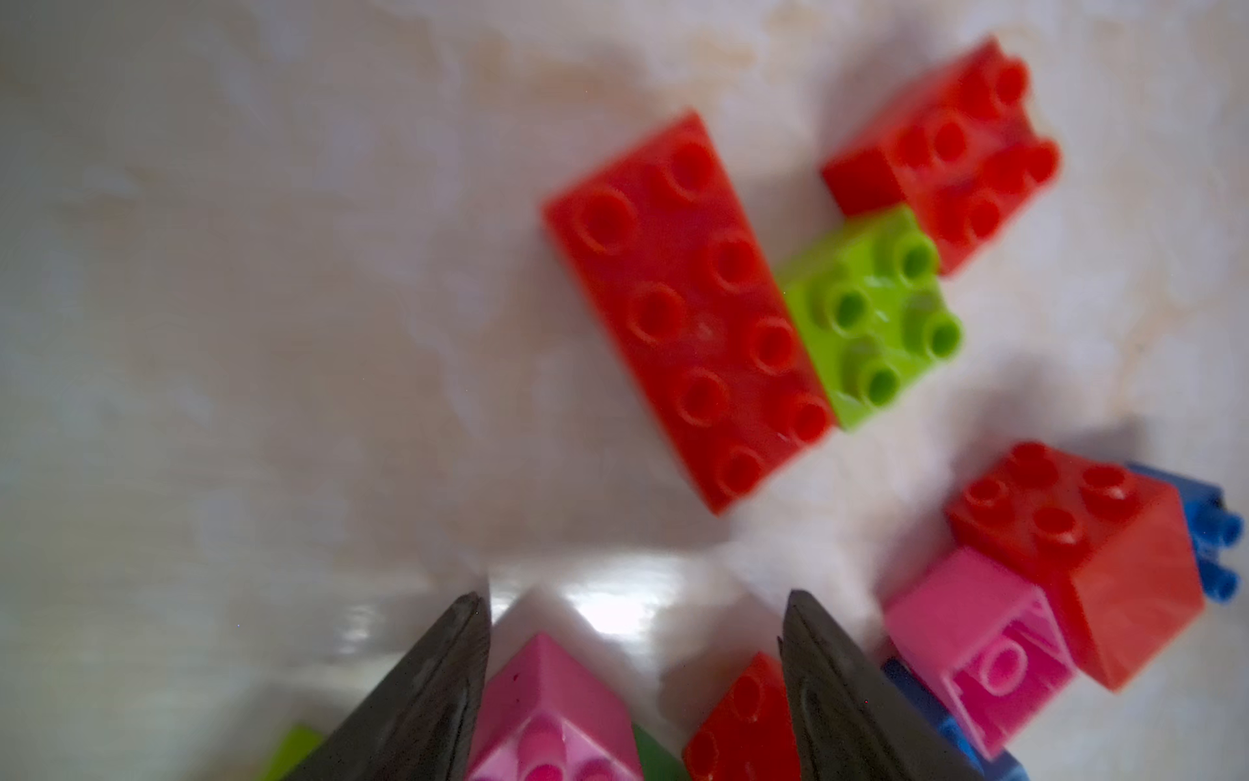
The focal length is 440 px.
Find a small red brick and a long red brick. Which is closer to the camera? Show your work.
Small red brick: pixel (743, 717), depth ≈ 11.0 cm
Long red brick: pixel (681, 310), depth ≈ 7.4 cm
Depths: 7.4 < 11.0
Closer to the camera: long red brick
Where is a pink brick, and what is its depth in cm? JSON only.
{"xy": [548, 711], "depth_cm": 8.4}
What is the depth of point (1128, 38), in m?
0.11
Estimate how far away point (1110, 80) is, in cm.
11.4
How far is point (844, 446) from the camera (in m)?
0.11
